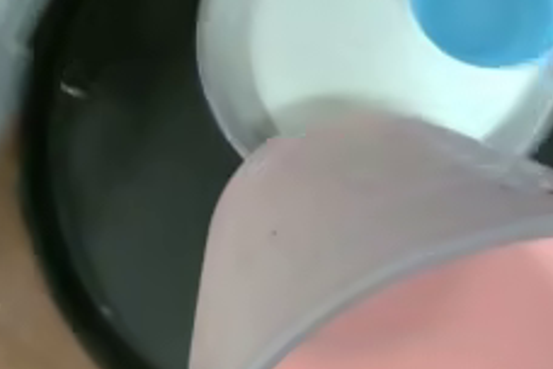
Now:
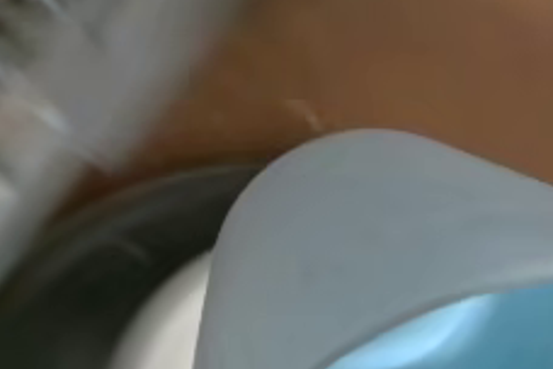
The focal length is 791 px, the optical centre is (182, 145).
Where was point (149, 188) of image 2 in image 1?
out of view
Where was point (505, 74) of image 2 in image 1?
out of view
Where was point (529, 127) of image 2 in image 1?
out of view
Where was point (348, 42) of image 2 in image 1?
out of view
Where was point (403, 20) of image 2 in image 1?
out of view
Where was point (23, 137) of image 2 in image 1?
out of view
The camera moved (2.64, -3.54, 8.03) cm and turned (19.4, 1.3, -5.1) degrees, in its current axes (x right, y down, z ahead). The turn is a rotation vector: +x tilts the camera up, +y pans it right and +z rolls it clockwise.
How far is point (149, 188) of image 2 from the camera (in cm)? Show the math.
In image 1: out of view, so can't triangulate
Depth ≈ 38.6 cm
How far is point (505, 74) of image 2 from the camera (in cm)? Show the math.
In image 1: out of view, so can't triangulate
Depth ≈ 38.4 cm
